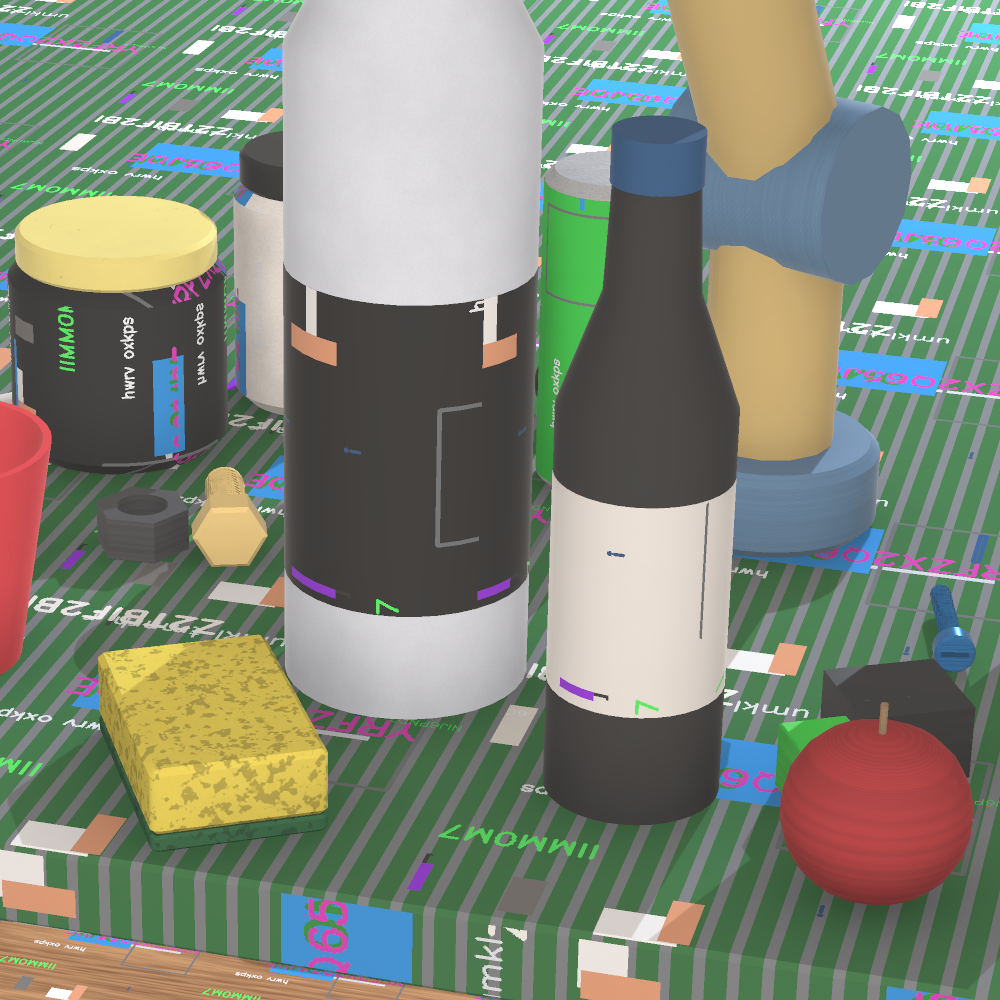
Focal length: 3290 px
What's the range from the camera to the bottle at x=643, y=507?
about 1045 mm
What's the camera depth reading for the bolt at x=950, y=636?
about 1194 mm
How far into the scene is point x=767, y=469, counting from the camera?
about 1281 mm
Point x=573, y=276 and point x=623, y=561: which of them is farther from the lens?
point x=573, y=276
